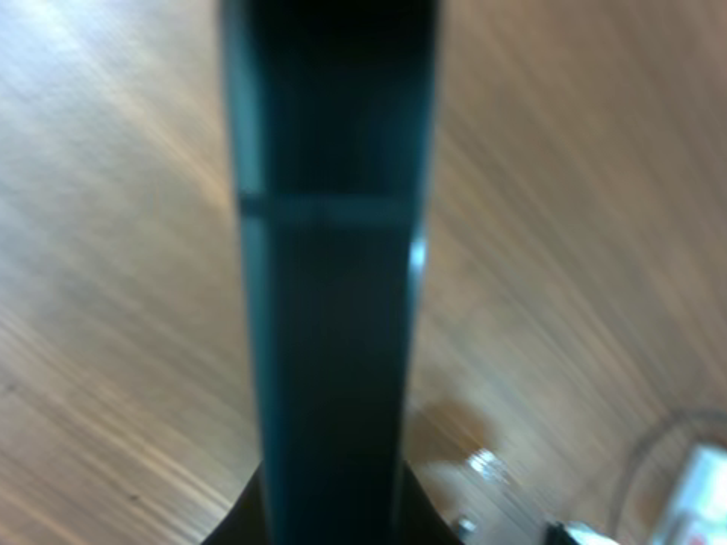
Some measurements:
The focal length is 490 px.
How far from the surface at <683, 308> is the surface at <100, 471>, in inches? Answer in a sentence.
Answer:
From the surface at <100, 471> to the surface at <683, 308> it is 18.5 in.
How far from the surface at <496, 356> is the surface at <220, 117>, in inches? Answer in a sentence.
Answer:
From the surface at <220, 117> to the surface at <496, 356> it is 10.2 in.
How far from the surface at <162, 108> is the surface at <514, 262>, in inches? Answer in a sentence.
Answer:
From the surface at <514, 262> to the surface at <162, 108> it is 10.1 in.
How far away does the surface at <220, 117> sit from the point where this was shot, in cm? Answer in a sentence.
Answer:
The distance from the camera to the surface at <220, 117> is 27.8 cm.
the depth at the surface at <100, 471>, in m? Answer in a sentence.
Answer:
Seen from the camera, the surface at <100, 471> lies at a depth of 0.298 m.
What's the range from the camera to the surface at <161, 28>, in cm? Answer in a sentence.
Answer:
The surface at <161, 28> has a depth from the camera of 25.8 cm.
